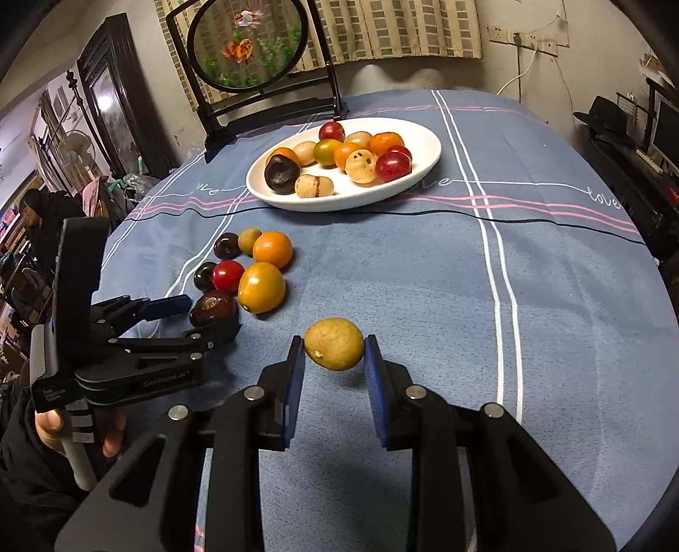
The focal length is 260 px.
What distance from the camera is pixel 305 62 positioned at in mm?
757

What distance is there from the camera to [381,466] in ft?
0.376

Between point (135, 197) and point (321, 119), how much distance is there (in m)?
1.202

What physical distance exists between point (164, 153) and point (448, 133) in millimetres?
1722

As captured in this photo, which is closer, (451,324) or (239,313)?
(451,324)

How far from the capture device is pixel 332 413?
0.464ft

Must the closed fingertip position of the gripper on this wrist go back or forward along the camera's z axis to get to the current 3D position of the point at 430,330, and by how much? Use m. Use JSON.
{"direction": "forward", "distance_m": 0.031}

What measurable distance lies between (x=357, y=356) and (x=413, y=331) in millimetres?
67

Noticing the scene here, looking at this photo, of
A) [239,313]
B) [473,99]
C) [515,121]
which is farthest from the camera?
[473,99]

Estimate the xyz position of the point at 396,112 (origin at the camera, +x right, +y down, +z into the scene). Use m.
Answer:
(0.120, -0.328, 0.434)

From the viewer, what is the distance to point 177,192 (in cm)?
45.5

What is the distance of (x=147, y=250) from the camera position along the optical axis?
0.334m

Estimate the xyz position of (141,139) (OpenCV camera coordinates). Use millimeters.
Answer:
(-1204, -851, 1100)

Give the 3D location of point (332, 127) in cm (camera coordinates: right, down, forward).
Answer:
(-0.7, -23.0, 35.3)

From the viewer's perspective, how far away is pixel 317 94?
1.007 meters

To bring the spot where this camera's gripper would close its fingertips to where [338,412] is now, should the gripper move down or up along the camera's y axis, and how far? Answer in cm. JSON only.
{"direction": "down", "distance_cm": 4.4}

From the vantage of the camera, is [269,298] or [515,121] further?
[515,121]

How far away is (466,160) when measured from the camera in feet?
0.912

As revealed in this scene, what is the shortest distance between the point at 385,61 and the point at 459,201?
1.023 m

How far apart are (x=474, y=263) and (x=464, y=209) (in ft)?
0.222

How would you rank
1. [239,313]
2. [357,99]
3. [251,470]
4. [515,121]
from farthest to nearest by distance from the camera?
[357,99] → [515,121] → [239,313] → [251,470]

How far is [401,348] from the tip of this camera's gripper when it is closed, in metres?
0.051

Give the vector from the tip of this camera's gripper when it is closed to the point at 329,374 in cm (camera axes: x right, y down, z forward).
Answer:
(-0.5, 2.6, 3.0)

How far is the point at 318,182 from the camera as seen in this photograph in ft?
0.821

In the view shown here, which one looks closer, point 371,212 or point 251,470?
point 251,470

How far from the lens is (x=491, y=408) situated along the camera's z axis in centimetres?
6.2

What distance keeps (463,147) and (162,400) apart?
0.447 metres
